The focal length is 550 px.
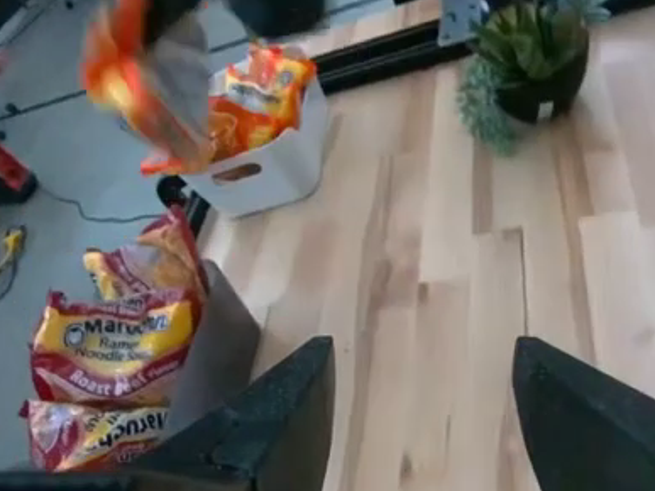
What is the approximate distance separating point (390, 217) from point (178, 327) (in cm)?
21.7

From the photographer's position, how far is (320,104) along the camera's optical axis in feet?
2.154

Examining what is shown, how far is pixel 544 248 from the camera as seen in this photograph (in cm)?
42.2

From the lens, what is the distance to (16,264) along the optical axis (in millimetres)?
2639

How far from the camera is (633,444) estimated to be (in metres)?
0.061

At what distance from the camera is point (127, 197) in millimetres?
2619

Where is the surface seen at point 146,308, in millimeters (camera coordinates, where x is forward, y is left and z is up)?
(434, 138, -49)

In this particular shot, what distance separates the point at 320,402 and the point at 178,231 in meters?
0.386

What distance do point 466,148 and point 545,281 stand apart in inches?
7.30

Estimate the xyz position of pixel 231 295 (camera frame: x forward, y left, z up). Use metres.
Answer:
(0.460, 0.078, -0.041)

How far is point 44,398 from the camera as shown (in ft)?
1.423

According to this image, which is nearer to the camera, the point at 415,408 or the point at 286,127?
the point at 415,408

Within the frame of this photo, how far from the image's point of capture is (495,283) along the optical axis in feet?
1.381

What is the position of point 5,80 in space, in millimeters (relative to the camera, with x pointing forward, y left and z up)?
(4532, 2500, 1286)

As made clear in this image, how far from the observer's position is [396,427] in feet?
1.248

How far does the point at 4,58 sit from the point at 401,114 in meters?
5.372

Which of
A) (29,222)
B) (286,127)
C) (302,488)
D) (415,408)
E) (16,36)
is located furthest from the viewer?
(16,36)

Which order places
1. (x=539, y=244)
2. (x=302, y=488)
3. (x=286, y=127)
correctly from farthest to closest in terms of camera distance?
1. (x=286, y=127)
2. (x=539, y=244)
3. (x=302, y=488)

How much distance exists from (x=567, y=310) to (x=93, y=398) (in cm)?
35.3

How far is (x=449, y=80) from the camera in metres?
0.621

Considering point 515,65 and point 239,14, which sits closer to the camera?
point 239,14

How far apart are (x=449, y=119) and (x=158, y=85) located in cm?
32.4
